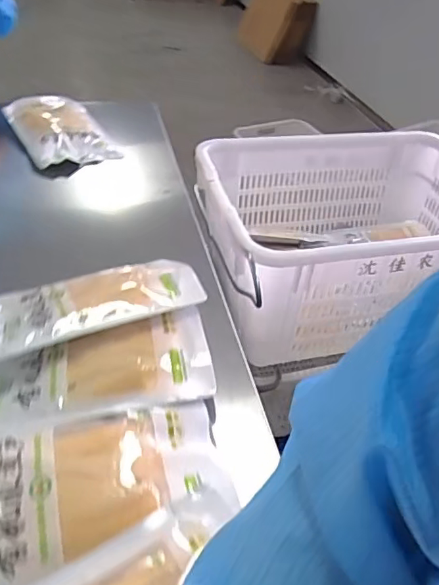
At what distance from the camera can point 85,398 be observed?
0.54 m

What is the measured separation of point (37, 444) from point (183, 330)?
0.20 meters

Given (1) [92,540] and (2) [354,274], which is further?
(2) [354,274]

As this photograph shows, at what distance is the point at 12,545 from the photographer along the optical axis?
17.14 inches

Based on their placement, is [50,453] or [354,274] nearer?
[50,453]

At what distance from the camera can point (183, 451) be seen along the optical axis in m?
0.51

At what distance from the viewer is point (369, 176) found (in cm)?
125.6

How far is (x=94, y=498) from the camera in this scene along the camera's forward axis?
46.3 cm

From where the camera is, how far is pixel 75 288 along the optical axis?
0.64m

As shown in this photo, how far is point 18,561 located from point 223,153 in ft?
2.82

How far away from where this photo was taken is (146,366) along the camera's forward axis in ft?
1.84

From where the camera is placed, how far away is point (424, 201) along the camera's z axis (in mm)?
1302

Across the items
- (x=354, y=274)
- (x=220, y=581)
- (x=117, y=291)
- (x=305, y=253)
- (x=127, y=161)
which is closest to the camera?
(x=220, y=581)

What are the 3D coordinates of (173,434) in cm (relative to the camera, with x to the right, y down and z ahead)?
(-4.3, 13.4, 51.9)

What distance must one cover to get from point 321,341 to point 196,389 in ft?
1.68

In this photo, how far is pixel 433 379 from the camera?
0.26 meters

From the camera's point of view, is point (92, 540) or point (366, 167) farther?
point (366, 167)

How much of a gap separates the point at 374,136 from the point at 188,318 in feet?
2.63

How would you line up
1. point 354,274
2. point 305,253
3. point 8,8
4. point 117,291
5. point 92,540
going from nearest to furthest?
point 92,540
point 117,291
point 305,253
point 354,274
point 8,8

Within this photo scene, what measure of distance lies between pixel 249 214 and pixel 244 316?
0.42 meters

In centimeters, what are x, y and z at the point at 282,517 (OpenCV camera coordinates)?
(3.7, 12.8, 31.5)

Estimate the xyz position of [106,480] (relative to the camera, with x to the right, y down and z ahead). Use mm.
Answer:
(-96, 160, 476)

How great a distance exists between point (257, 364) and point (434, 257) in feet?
1.24
